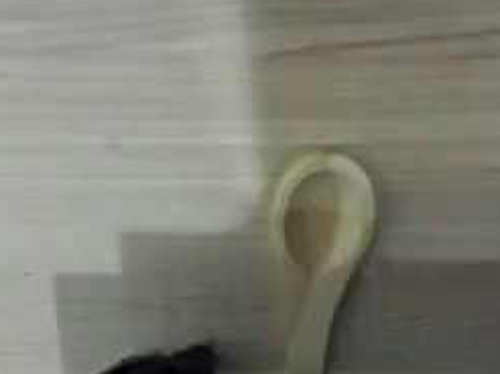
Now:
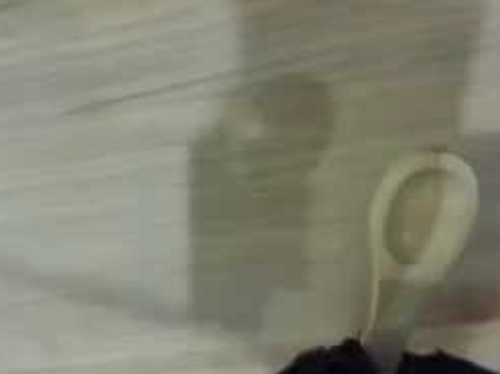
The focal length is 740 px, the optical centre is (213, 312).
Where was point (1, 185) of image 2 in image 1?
[172, 139]
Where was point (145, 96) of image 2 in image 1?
[396, 44]
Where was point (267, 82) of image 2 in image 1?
out of view
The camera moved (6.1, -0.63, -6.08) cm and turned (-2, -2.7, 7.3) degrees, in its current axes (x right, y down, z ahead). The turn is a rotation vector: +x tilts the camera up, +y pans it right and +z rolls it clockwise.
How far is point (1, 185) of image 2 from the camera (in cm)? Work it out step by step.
In image 1: (172, 139)
Lens distortion: small
Corrected for the turn = (172, 139) rotated by (2, 2.7, -7.3) degrees = (183, 116)
Disparity in x = 183 − 1 = 182 px
Pixels from centre = 183 − 213 = -30 px
Depth = (focal length × move right − pixels from centre × move ahead) / disparity = (740 × 6.1 − (-30) × (-6.08)) / 182 = (4514 − 182.4) / 182 = 4331.6 / 182 = 23.8 cm
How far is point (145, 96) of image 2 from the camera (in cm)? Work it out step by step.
In image 1: (396, 44)
Lens distortion: small
Corrected for the turn = (396, 44) rotated by (2, 2.7, -7.3) degrees = (398, -13)
Disparity in x = 398 − 145 = 253 px
Pixels from centre = 398 − 213 = 185 px
Depth = (focal length × move right − pixels from centre × move ahead) / disparity = (740 × 6.1 − 185 × (-6.08)) / 253 = (4514 − (-1124.8)) / 253 = 5638.8 / 253 = 22.3 cm
